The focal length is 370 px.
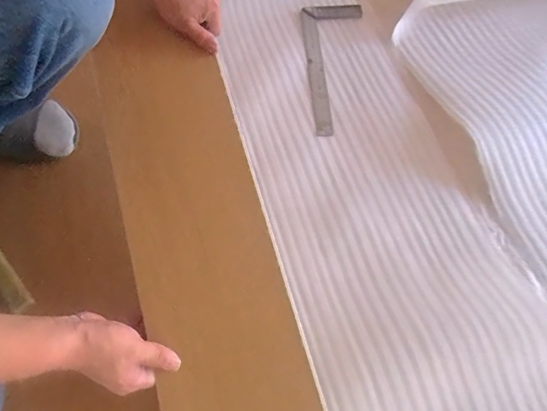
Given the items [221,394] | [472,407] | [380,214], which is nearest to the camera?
[221,394]

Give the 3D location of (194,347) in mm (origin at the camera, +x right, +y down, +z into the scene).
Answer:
(-99, 173, 466)

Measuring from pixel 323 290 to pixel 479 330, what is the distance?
206 mm

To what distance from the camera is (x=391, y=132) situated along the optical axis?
650 mm

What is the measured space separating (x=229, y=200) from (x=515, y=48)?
626mm

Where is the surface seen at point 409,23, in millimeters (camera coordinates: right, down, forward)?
(262, -355, 726)

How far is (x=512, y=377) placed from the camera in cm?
52.3

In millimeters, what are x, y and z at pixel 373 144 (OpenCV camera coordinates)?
(166, -104, 640)

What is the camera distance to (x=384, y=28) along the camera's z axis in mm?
741

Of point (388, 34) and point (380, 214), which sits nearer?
point (380, 214)

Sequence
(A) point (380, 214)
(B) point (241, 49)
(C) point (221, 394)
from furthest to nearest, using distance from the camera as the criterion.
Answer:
(B) point (241, 49) > (A) point (380, 214) > (C) point (221, 394)

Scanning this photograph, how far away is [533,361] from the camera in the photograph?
52.7cm

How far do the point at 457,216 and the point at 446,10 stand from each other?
16.79 inches

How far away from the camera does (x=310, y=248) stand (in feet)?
1.876

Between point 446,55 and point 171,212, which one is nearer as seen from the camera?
point 171,212

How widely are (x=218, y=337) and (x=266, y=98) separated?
0.412 metres

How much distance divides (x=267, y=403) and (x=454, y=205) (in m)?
0.403

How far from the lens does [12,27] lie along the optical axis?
0.274 m

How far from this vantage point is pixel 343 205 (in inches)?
23.61

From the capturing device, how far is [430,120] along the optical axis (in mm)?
663

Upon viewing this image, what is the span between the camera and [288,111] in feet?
2.170

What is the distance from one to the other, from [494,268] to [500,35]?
1.537 feet

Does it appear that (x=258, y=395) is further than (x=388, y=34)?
No
